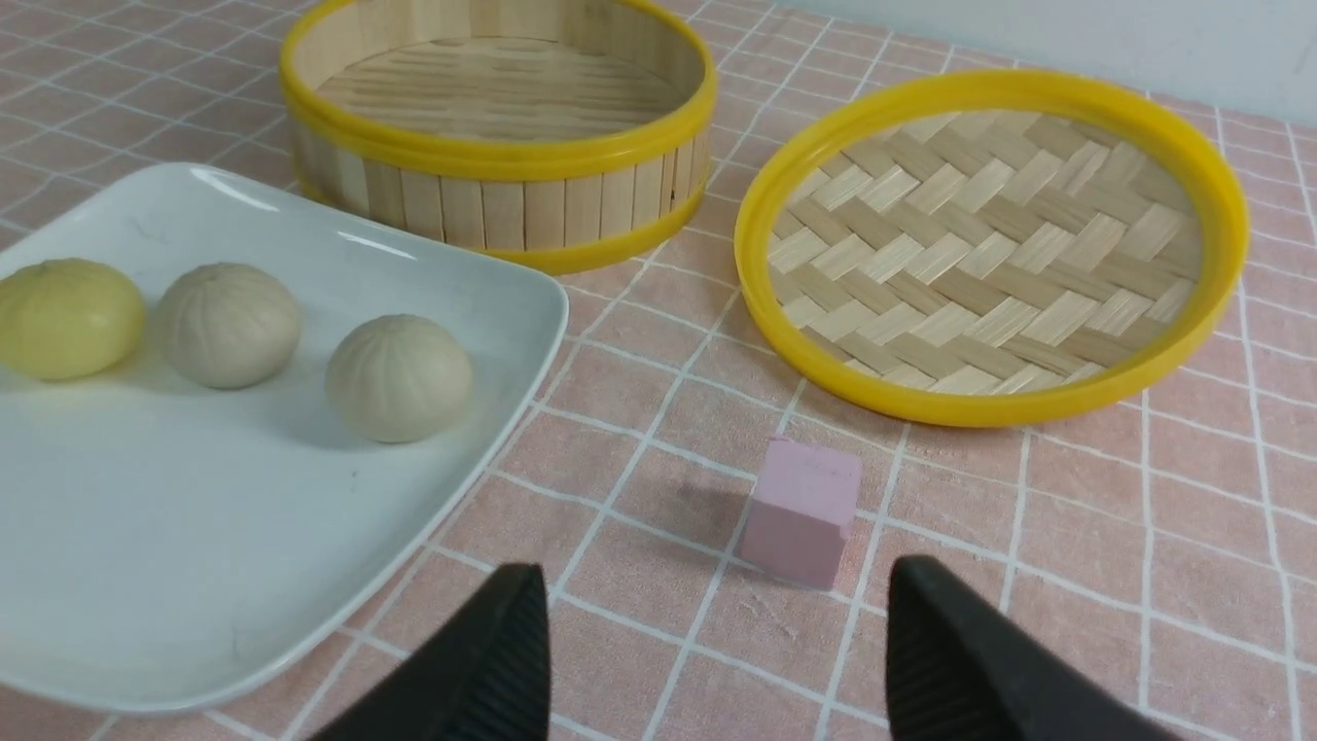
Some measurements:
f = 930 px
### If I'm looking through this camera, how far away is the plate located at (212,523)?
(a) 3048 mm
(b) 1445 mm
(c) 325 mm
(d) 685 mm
c

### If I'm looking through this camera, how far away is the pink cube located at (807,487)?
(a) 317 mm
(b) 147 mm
a

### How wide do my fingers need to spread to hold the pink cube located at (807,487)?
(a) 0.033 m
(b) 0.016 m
a

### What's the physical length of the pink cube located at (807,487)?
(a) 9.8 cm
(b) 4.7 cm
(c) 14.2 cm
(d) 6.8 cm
b

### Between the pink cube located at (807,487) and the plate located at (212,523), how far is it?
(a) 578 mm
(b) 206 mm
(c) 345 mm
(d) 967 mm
b

